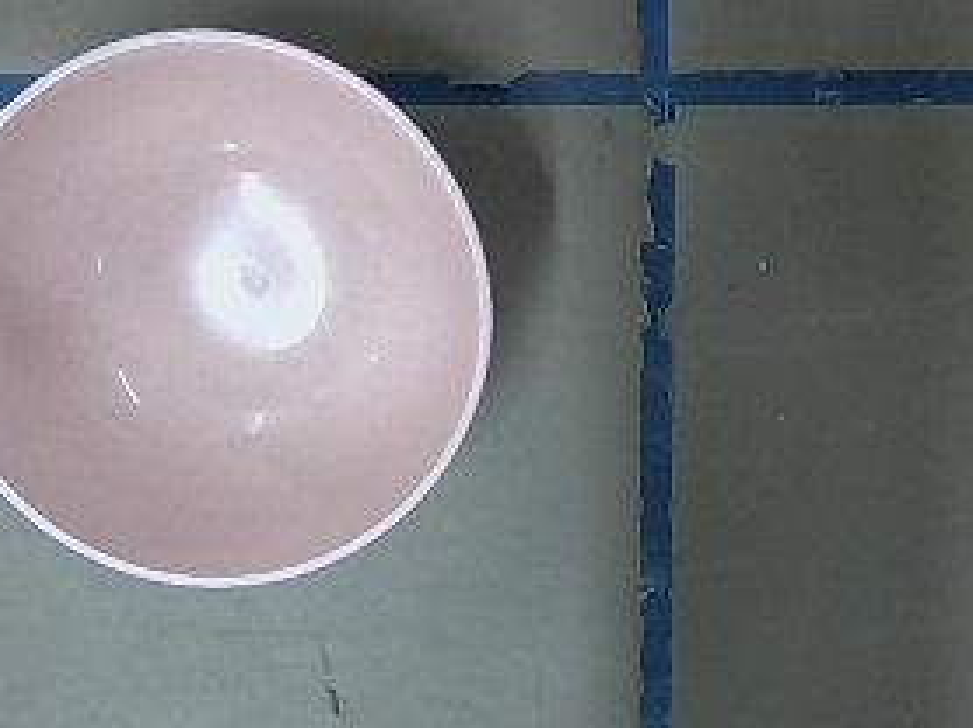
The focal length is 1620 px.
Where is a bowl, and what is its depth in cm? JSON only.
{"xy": [204, 288], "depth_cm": 49.1}
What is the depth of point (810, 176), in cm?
49.7
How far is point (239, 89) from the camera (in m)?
0.456
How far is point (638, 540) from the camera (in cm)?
51.2
